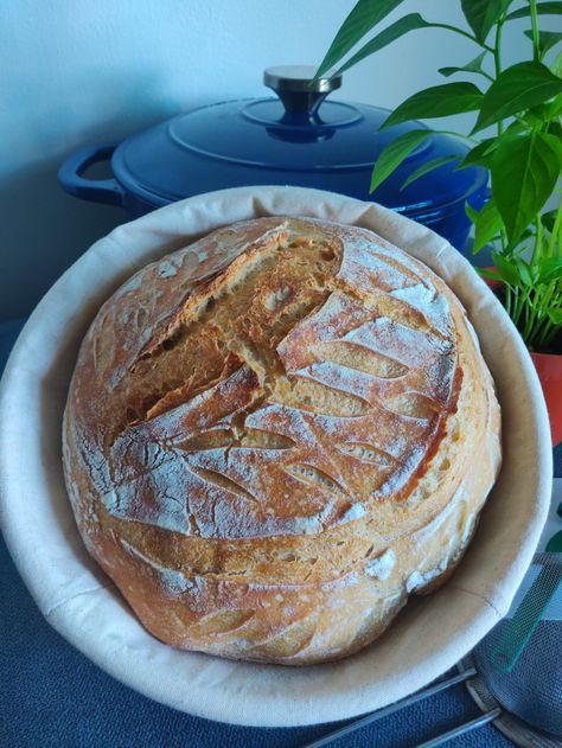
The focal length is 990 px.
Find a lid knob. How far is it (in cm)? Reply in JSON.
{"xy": [299, 87], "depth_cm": 67.9}
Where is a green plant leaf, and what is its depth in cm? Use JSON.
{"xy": [436, 103], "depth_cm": 55.7}
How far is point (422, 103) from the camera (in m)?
0.56
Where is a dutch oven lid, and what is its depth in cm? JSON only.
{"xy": [286, 147], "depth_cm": 67.6}
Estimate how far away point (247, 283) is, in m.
0.56
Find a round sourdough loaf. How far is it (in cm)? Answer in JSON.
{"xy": [281, 439], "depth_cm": 51.3}
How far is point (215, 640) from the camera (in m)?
0.52
